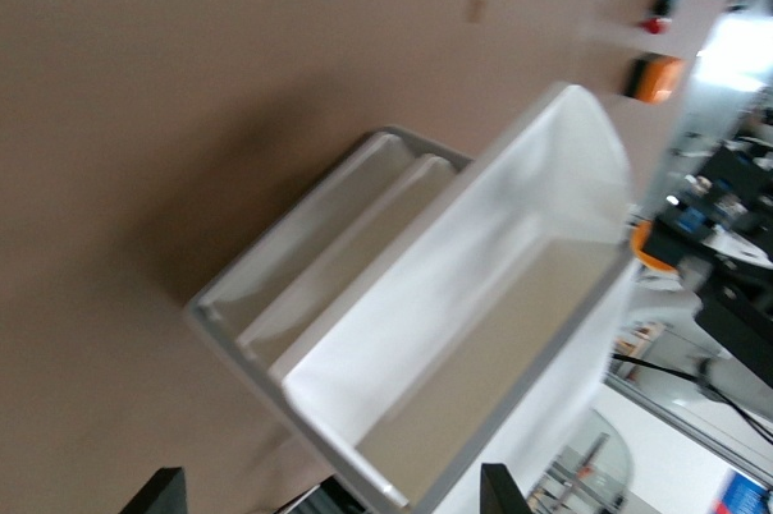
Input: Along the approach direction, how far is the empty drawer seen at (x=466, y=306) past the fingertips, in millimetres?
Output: Roughly 239 mm ahead of the tips.
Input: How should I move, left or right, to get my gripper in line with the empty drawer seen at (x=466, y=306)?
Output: Hmm, right.
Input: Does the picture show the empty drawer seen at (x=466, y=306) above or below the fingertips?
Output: The empty drawer seen at (x=466, y=306) appears above the fingertips in the picture.
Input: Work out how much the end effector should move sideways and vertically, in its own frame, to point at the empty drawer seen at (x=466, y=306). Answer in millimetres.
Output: Move the gripper 90 mm to the right and 26 mm up.
